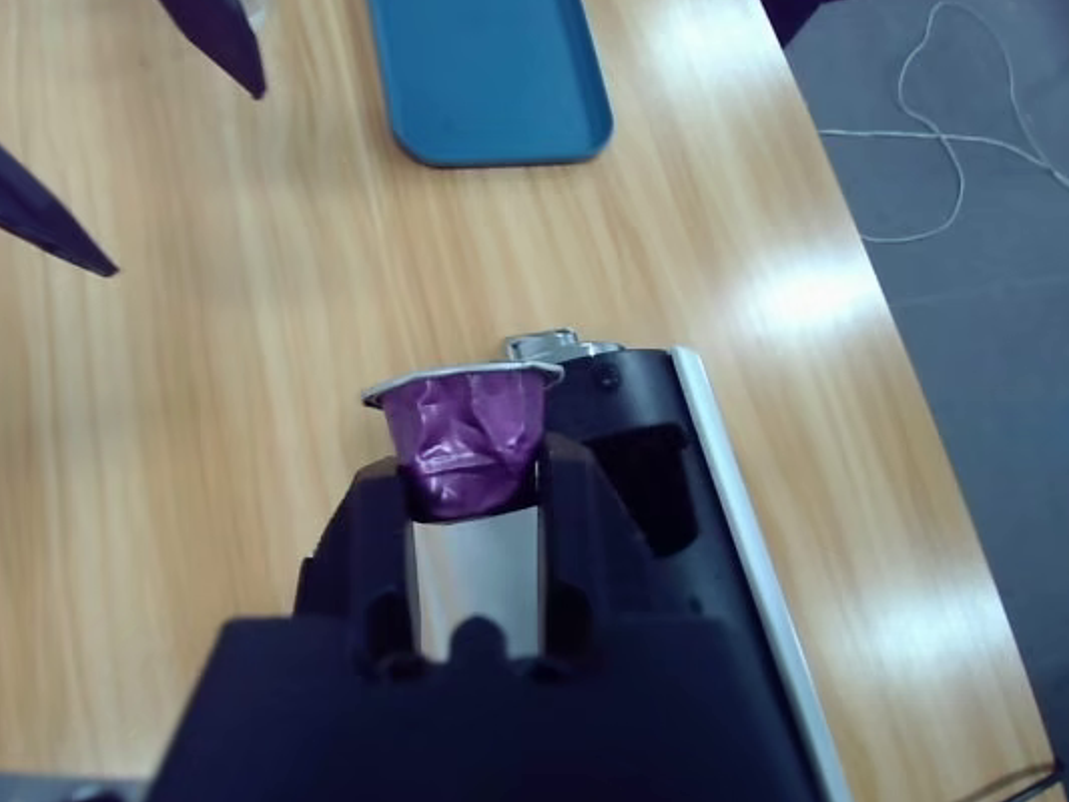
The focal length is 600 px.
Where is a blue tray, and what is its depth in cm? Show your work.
Position in the image: (486, 51)
Opposite edges: (380, 68), (598, 68)
Size in the image = 598 - 380 = 218 px
Actual size ~ 16.8 cm
Depth = focal length * actual size / size in the image = 600 * 16.8 / 218 = 46.2 cm
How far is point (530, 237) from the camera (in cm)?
42.3
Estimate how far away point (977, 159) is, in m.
1.548
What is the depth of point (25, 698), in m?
0.311
